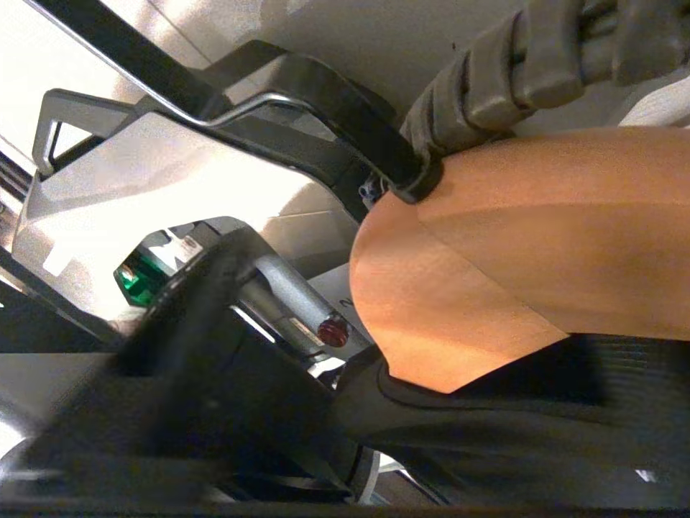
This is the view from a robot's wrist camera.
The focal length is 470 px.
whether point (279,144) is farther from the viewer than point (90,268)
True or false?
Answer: False
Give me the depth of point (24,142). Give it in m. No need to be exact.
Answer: 1.08 metres
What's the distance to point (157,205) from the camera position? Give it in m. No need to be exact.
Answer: 0.42 metres
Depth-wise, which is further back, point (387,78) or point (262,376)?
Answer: Point (387,78)
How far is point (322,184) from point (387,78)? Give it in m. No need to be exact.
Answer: 0.30 metres
